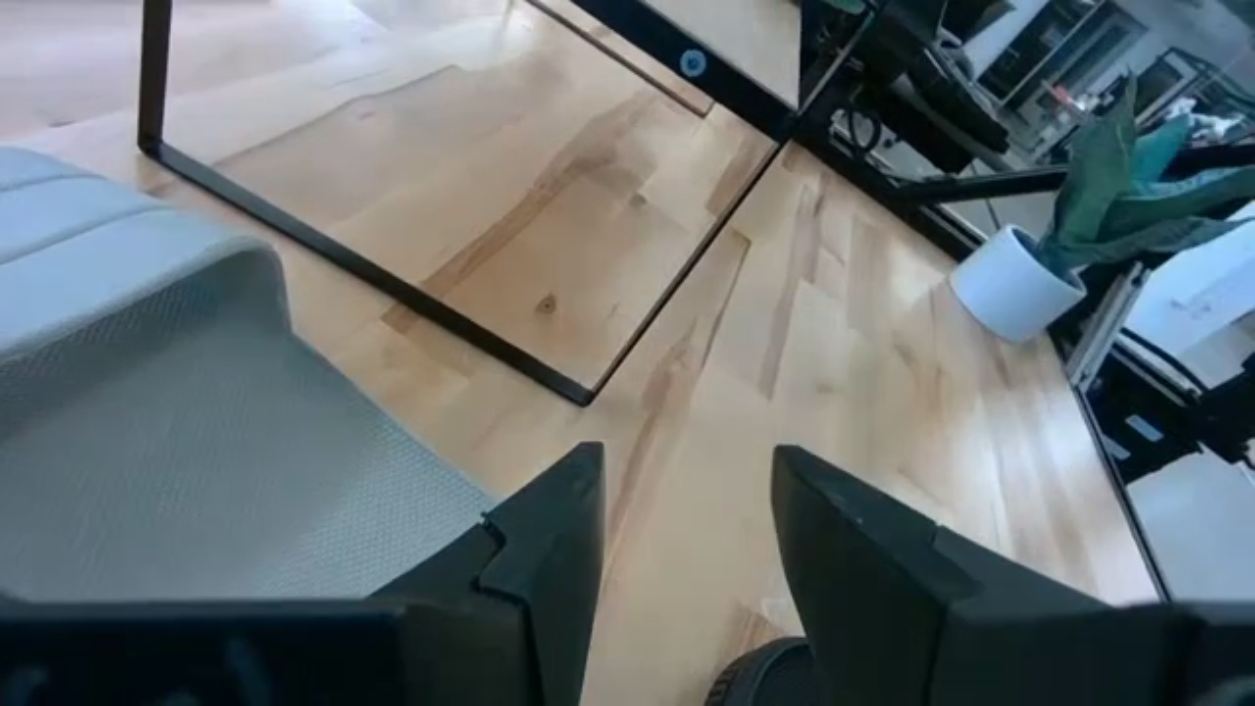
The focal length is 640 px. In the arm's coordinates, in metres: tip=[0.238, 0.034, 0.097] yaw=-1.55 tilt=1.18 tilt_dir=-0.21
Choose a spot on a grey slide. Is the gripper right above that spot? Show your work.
Grey slide: at (216, 479)
Spot straight below the gripper: (498, 652)
Offset right in the picture: about -0.082 m
Offset up in the picture: about 0.029 m
Picture right, in the arm's axes = (cos(yaw), sin(yaw)) = (cos(-1.55), sin(-1.55)) = (0.021, -1.000)
Picture up, in the arm's axes = (-sin(yaw), cos(yaw)) = (1.000, 0.021)
Move = offset right * picture right + offset up * picture up = -0.082 * (0.021, -1.000) + 0.029 * (1.000, 0.021) = (0.027, 0.083) m
Goal = tip + move = (0.238, 0.034) + (0.027, 0.083) = (0.265, 0.117) m
Distance to move = sqrt(0.027^2 + 0.083^2) = 0.087 m
Lined up (within 0.02 m)? 0.087 >= 0.02, so no
